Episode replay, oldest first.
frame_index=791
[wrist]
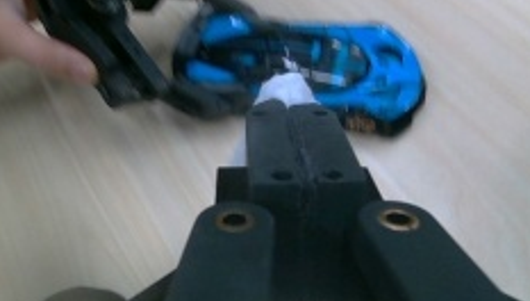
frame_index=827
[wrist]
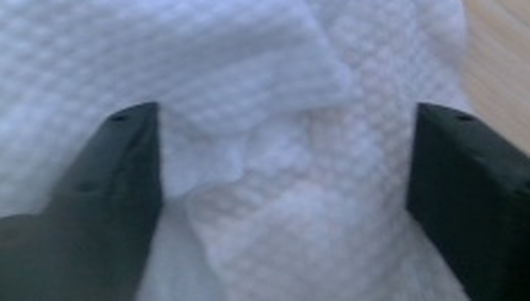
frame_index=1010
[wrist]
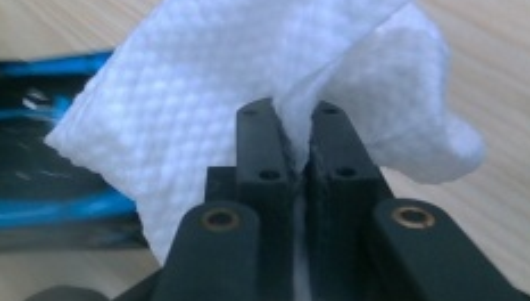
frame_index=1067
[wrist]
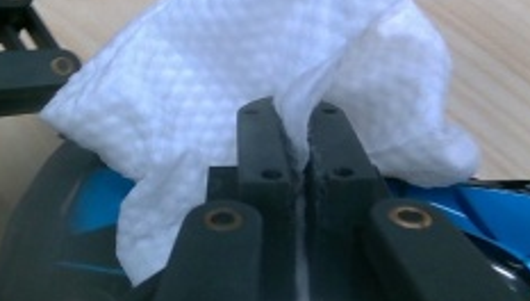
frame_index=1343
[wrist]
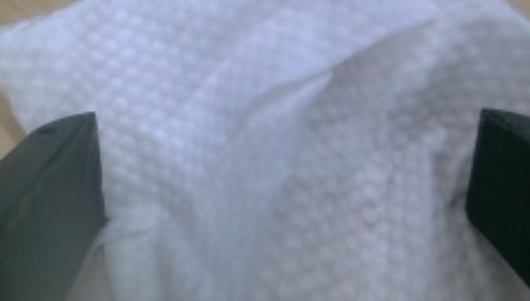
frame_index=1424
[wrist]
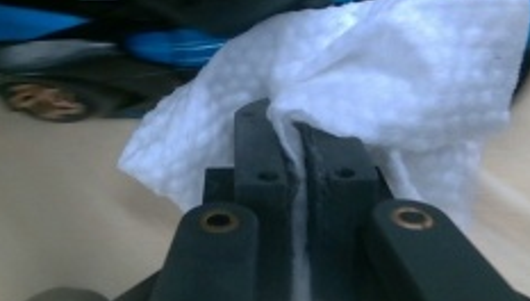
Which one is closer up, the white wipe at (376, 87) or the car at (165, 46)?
Between the white wipe at (376, 87) and the car at (165, 46), the one that comes first in depth is the white wipe.
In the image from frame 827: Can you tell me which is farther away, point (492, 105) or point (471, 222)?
Between point (492, 105) and point (471, 222), the one lying at greater depth is point (492, 105).
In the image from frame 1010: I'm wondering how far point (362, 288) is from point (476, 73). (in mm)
Point (476, 73) and point (362, 288) sit about 129 millimetres from each other.
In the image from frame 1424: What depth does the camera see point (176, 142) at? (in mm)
The picture puts point (176, 142) at a depth of 91 millimetres.
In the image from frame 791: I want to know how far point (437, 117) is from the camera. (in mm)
Point (437, 117) has a depth from the camera of 293 millimetres.
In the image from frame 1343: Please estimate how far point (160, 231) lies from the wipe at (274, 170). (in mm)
Measured in 3D, the distance from point (160, 231) to the wipe at (274, 170) is 23 millimetres.
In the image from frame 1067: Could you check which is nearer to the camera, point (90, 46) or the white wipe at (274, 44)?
Point (90, 46) and the white wipe at (274, 44) differ in depth, and the closer of them is the white wipe at (274, 44).
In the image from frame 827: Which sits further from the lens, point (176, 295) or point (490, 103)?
As for point (490, 103) and point (176, 295), the farther away is point (490, 103).
